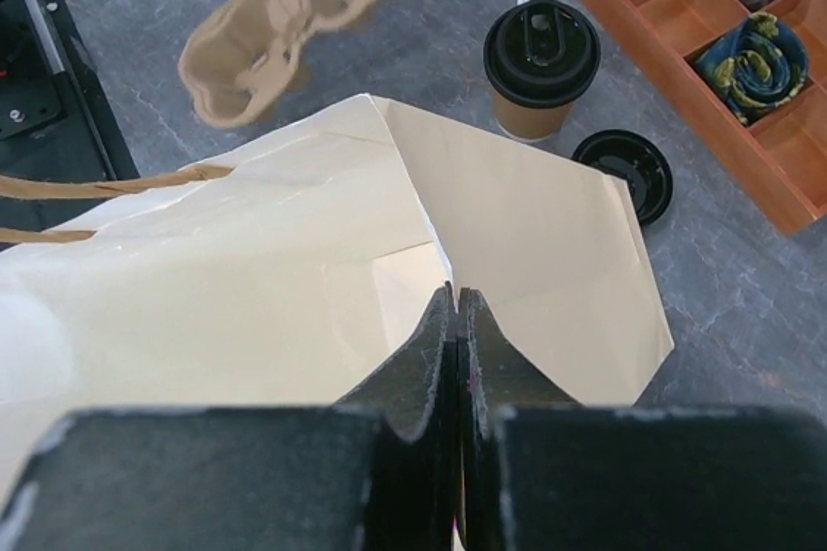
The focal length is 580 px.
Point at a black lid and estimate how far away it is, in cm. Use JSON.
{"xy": [544, 46], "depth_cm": 42.7}
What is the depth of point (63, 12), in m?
0.558
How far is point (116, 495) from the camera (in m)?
0.031
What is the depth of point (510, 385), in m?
0.086
